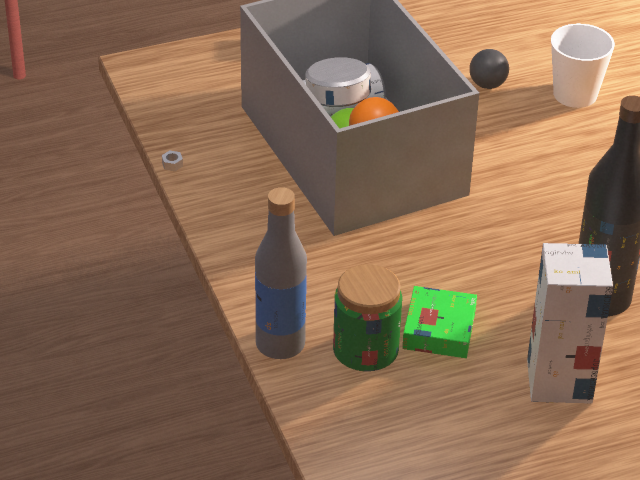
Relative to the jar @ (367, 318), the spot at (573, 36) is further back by 0.46 m.
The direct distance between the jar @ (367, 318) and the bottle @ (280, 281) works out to 0.11 m.
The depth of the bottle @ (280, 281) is 2.06 m.
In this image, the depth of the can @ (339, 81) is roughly 2.30 m.
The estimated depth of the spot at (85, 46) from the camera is 4.14 m.
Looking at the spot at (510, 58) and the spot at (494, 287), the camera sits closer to the spot at (494, 287).
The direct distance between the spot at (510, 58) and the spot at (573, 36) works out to 0.12 m.
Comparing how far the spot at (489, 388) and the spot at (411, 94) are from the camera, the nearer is the spot at (489, 388).
